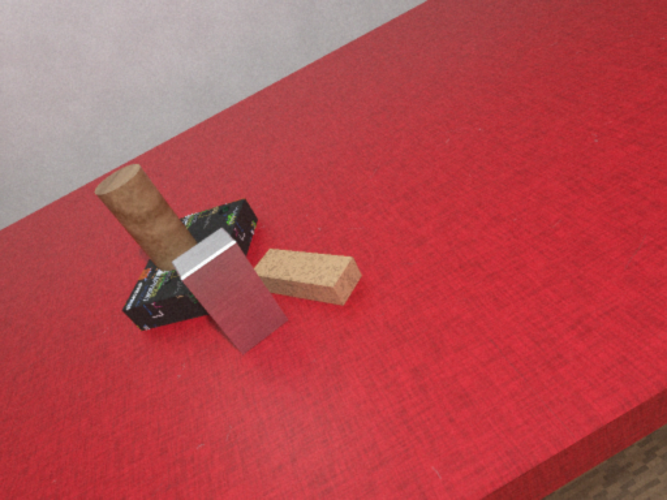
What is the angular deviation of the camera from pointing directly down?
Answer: 54°
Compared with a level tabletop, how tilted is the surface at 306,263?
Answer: 0°
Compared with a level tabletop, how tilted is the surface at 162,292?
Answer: 1°
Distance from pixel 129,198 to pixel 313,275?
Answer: 5 inches
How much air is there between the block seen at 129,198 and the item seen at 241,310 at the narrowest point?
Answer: 1 inch
